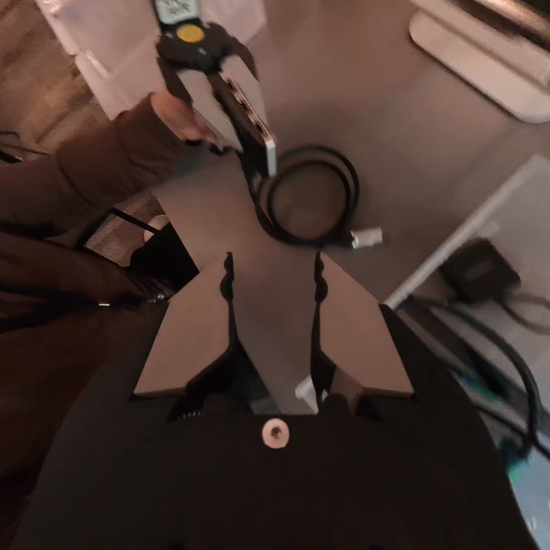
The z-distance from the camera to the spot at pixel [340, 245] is 0.315 m.
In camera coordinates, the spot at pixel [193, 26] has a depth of 0.244 m.
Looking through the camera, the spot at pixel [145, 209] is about 1.361 m away.
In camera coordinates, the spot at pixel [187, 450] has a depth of 0.047 m.
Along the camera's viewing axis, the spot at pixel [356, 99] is 0.341 m out.
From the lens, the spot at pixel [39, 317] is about 0.327 m away.
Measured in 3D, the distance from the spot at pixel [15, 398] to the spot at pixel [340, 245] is 0.423 m.
